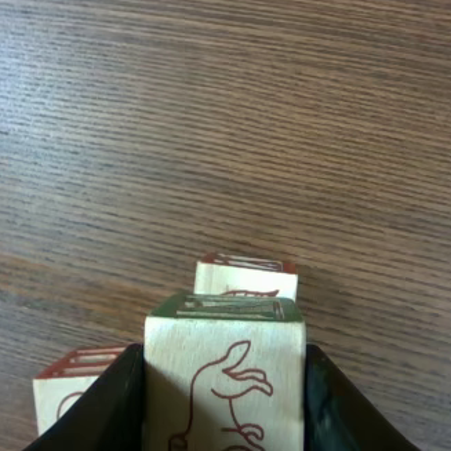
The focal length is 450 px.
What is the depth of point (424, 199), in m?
0.155
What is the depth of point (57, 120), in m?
0.169
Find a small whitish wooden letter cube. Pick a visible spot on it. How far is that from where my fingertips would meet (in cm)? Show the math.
Where the fingertips would meet: pixel (223, 365), depth ≈ 9.5 cm
Small whitish wooden letter cube: pixel (224, 346), depth ≈ 8.4 cm
Ahead = object depth - fingertip depth = 8.4 - 9.5 = -1.1 cm
Right of the fingertips ≈ 0.0 cm
Down from the fingertips ≈ -0.8 cm
Straight-line distance = sqrt(ahead^2 + right^2 + down^2) = sqrt((-1.1)^2 + 0.0^2 + (-0.8)^2) = 1.4 cm
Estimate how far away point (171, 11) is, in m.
0.165
